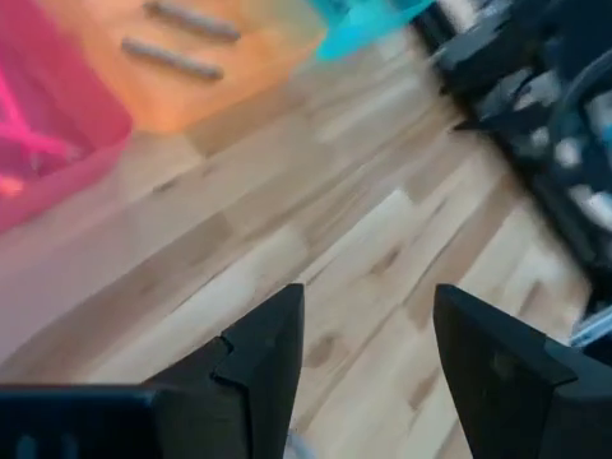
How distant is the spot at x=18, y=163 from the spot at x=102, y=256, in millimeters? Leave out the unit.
85
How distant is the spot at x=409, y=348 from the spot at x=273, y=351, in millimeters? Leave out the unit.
367
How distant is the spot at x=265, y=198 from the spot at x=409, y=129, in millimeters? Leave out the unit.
220
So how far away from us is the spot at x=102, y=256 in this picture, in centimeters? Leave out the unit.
31.3
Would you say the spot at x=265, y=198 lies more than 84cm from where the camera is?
no
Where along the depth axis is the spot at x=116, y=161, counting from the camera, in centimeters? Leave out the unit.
33.7
